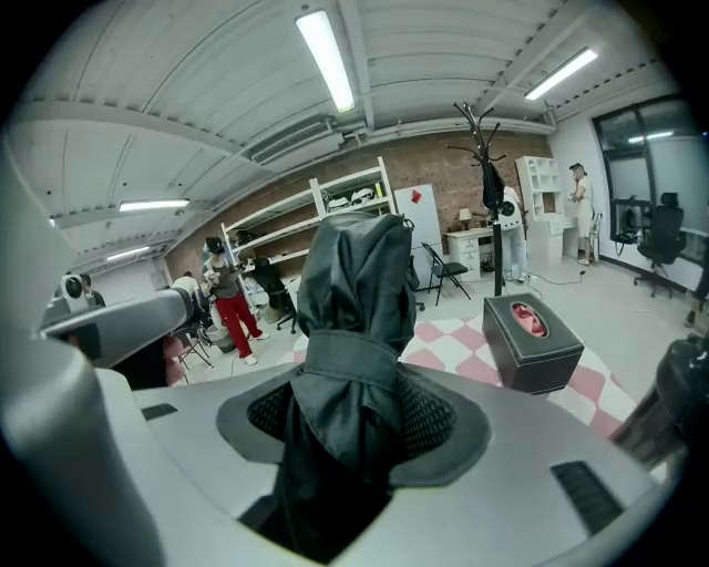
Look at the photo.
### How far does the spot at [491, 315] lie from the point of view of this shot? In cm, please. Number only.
27.9

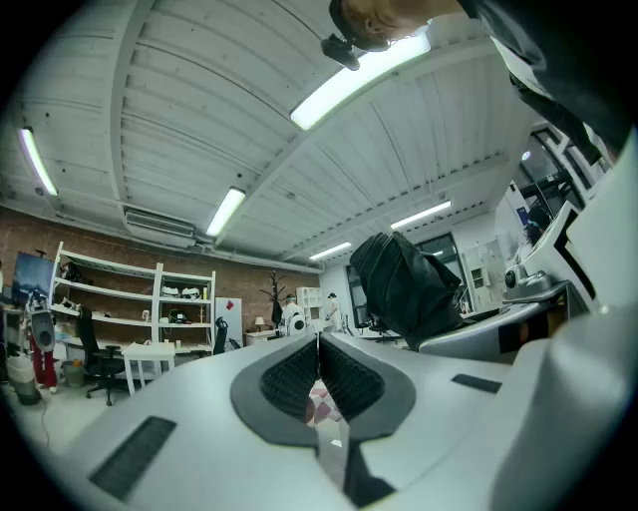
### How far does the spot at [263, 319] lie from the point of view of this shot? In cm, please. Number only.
366.2

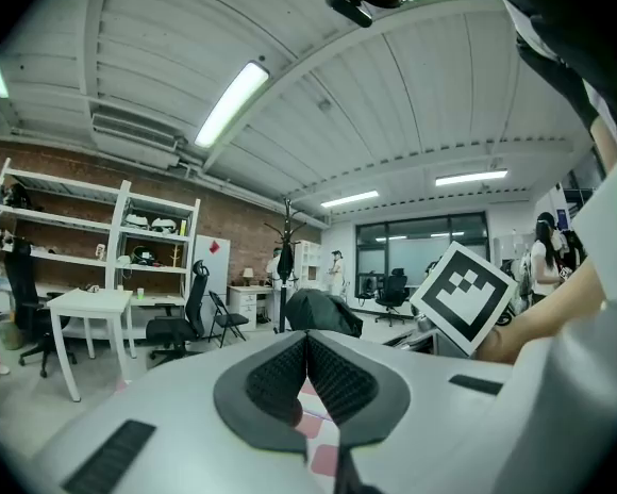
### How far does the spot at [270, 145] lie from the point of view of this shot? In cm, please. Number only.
215.1

